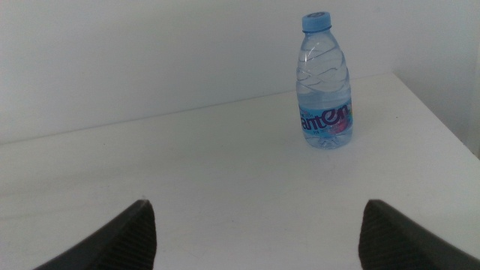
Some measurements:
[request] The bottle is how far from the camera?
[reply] The depth is 396 mm.
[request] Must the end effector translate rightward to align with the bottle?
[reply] yes
